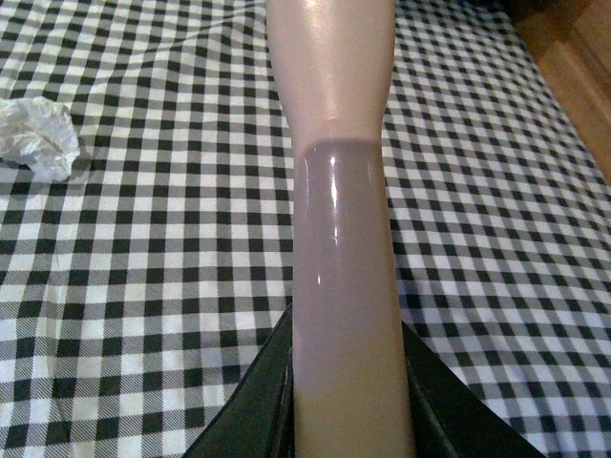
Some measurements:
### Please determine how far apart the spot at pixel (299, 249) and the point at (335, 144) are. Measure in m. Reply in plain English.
It's about 0.026 m.

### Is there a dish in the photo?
No, there isn't one.

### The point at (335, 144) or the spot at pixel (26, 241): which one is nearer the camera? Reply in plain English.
The point at (335, 144).

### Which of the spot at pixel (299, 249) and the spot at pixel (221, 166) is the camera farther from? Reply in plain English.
The spot at pixel (221, 166) is farther.

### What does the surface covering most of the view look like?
It is a black and white checked cloth.

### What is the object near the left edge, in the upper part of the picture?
A crumpled, whitish piece of thin material

